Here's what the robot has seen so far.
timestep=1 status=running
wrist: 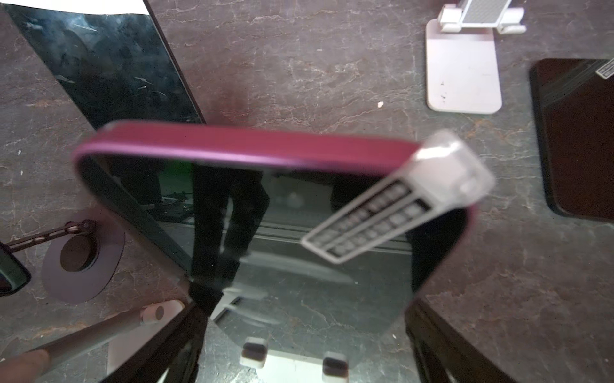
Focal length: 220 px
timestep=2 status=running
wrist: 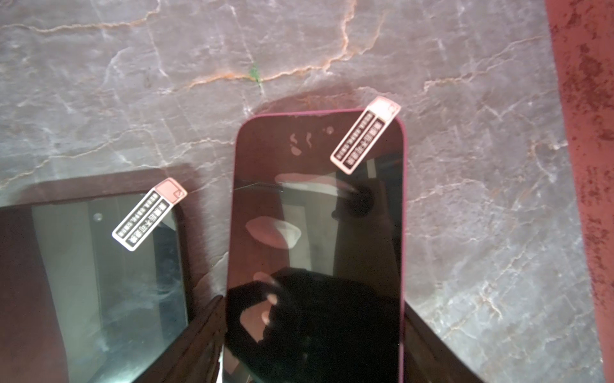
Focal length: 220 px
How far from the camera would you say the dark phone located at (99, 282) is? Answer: ~85 mm
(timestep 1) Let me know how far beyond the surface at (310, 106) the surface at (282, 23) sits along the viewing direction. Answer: ~39 mm
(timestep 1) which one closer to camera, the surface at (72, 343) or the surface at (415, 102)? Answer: the surface at (72, 343)
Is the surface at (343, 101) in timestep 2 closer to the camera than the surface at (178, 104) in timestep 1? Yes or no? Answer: yes
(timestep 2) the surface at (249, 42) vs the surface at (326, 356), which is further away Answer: the surface at (249, 42)
